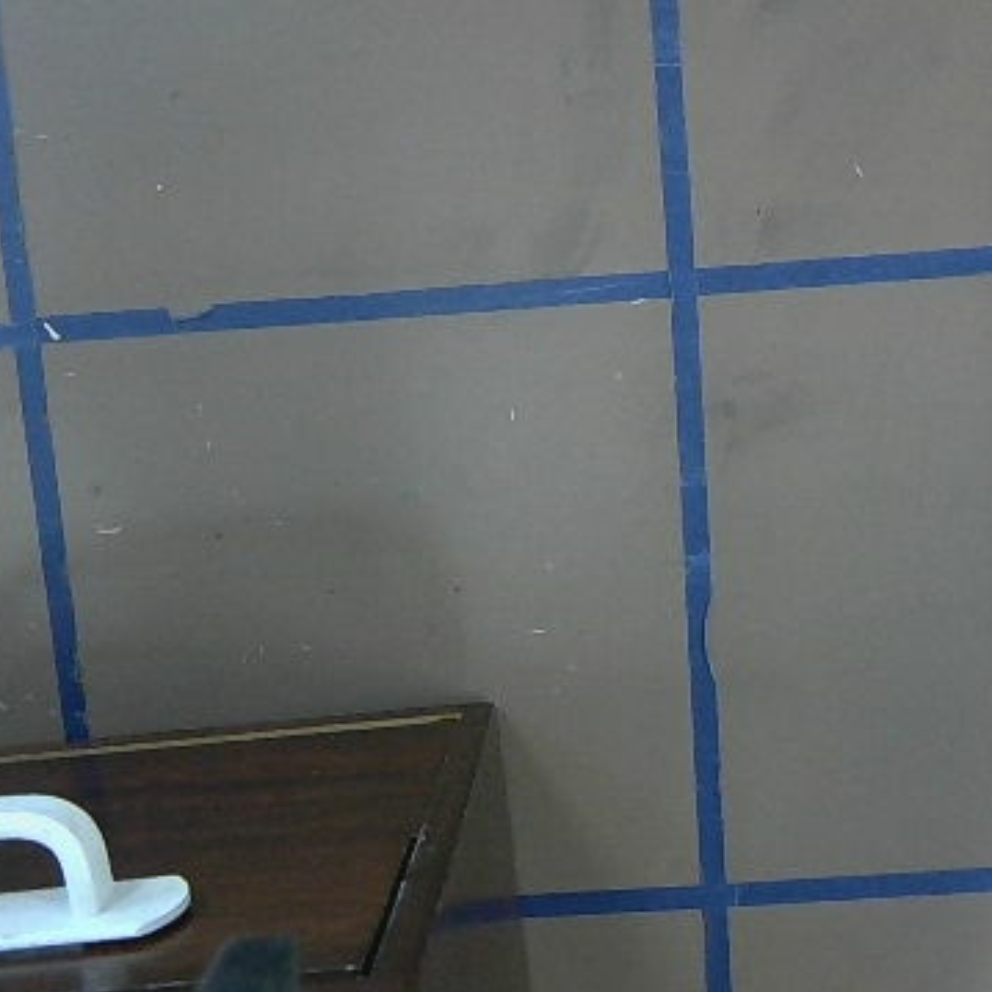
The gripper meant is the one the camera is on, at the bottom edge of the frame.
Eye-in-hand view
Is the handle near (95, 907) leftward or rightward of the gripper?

Pretty sure it's left.

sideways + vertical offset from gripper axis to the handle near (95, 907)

You'd move 0.140m to the left and 0.068m down.

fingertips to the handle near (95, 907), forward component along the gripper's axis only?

Around 0.165m to go.

